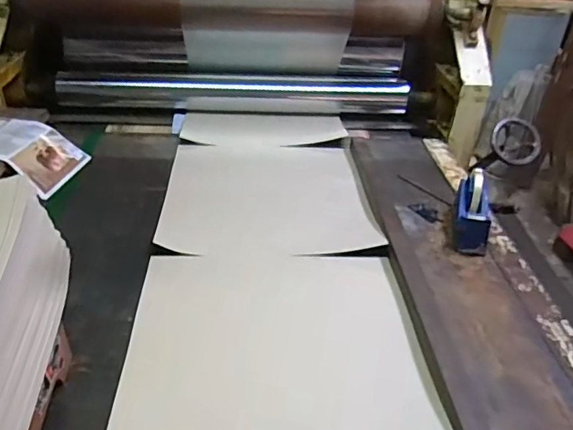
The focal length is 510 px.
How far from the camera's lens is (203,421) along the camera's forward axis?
0.709 m

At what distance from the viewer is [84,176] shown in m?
1.167

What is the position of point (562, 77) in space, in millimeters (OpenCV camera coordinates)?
(1260, -632, 2378)

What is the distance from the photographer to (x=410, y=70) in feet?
5.112

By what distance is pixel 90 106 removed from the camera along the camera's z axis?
1492mm

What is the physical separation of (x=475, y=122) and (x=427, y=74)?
0.245 metres

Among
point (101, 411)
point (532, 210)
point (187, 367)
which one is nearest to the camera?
point (101, 411)

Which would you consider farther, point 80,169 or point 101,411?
point 80,169

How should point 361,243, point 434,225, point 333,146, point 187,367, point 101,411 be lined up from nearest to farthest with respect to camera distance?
point 101,411 → point 187,367 → point 361,243 → point 434,225 → point 333,146

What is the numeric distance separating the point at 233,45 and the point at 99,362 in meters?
0.970

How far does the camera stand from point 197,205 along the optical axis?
108.3cm

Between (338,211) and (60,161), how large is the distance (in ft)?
2.126

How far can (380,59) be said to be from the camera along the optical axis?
1.547 meters

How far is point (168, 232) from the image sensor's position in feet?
3.255

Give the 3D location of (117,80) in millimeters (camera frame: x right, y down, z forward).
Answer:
(-502, -400, 1488)

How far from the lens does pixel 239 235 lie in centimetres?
100.0

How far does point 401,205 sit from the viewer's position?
114.7cm

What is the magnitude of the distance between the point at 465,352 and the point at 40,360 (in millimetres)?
589

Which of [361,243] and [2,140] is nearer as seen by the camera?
[361,243]

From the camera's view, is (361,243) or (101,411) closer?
(101,411)

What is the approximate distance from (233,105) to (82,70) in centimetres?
44.9

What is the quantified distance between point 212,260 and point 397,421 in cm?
42.0

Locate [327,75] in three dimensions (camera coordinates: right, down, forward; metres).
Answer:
(0.118, -0.409, 1.492)
